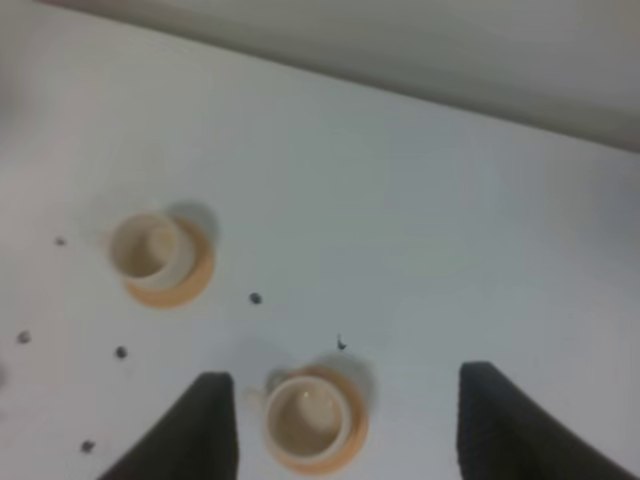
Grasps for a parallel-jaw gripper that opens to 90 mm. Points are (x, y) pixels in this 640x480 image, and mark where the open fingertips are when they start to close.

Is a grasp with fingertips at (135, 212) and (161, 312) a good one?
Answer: Yes

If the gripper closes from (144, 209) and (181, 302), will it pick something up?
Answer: Yes

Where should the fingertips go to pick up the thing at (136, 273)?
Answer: [[130, 299], [190, 217]]

